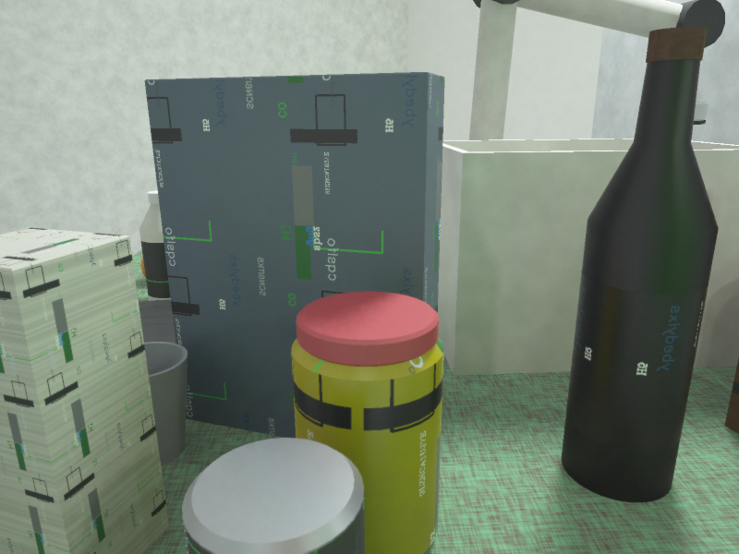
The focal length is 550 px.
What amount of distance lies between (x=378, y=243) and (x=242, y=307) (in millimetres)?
125

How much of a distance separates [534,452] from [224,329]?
0.263 metres

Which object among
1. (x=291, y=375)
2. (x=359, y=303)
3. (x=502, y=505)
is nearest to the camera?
(x=359, y=303)

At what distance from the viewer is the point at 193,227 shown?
42.1 cm

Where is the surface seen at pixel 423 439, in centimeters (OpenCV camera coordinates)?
(3.0, 8.9, 30.1)

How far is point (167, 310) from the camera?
2.289 ft

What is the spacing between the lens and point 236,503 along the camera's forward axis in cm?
21.6

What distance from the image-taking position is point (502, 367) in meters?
0.556

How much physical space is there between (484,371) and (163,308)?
408 millimetres

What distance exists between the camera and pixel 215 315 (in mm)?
438

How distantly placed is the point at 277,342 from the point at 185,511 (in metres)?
0.216

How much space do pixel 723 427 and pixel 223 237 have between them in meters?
0.440

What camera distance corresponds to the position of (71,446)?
0.275 metres

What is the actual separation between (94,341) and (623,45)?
1368mm

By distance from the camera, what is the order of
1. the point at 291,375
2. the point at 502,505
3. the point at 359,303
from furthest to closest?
the point at 291,375
the point at 502,505
the point at 359,303

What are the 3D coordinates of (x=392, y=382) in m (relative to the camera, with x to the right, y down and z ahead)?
(0.012, 0.054, 0.279)

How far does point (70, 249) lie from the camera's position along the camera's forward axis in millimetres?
269

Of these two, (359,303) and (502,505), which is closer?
(359,303)

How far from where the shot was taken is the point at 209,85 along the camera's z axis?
0.384 m

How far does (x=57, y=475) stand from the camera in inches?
10.58

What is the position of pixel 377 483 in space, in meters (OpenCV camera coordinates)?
(0.004, 0.111, 0.295)

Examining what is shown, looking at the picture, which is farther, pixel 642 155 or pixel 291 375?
pixel 291 375
